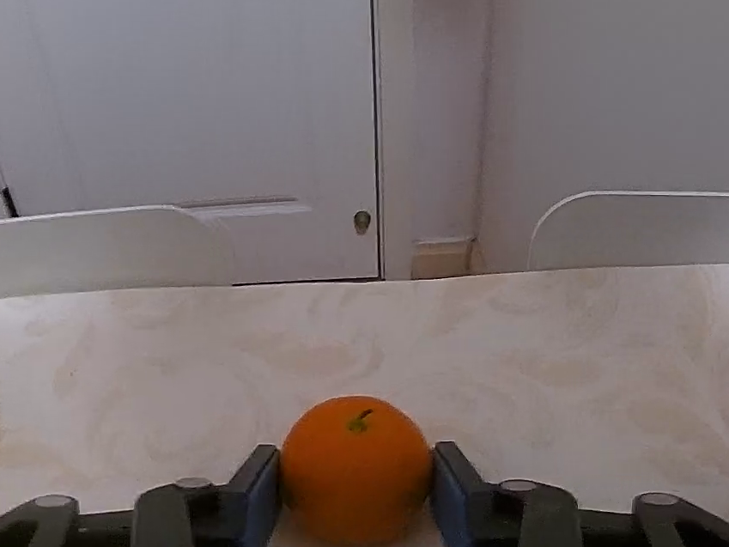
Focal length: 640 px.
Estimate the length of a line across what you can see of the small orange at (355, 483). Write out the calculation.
Real size ≈ 3.4 cm
Edge pixels: (353, 396), (358, 546)
Size in pixels = √((358 - 353)² + (546 - 396)²) = 150 px
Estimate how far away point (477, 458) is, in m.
0.17
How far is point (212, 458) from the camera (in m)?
0.17
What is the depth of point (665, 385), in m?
0.18
